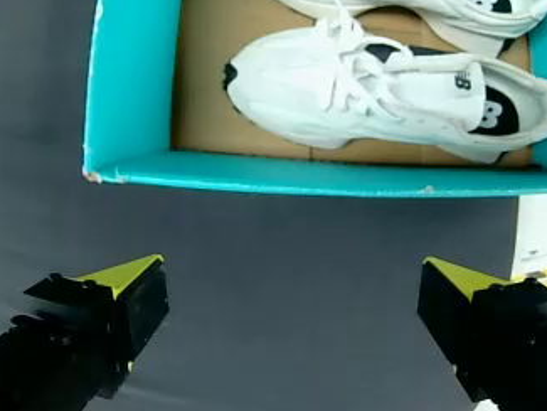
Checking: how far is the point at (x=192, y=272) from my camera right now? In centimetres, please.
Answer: around 37.4 cm
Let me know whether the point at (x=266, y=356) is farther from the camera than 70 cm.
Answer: no
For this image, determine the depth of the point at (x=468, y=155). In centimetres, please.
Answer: around 31.0 cm
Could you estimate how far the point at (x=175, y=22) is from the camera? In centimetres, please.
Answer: around 30.2 cm
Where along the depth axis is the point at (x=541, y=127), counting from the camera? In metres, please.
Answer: around 0.222 m
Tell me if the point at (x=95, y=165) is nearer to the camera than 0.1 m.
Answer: no
